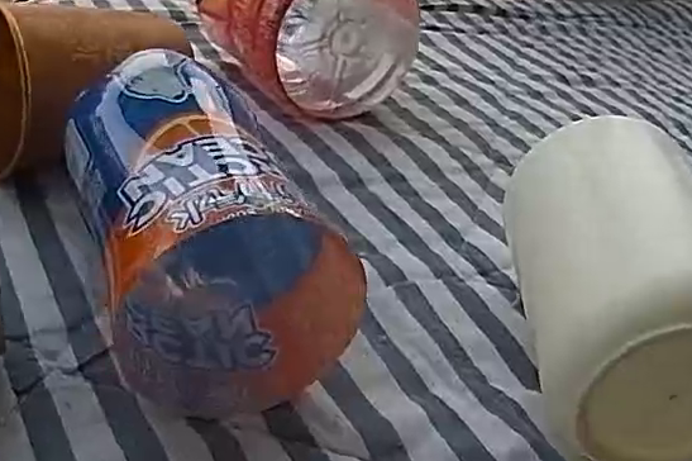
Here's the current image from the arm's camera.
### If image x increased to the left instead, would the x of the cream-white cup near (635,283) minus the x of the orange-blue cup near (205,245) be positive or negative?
negative

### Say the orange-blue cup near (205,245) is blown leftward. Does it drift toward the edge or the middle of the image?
the edge

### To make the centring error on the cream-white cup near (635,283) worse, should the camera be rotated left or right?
left

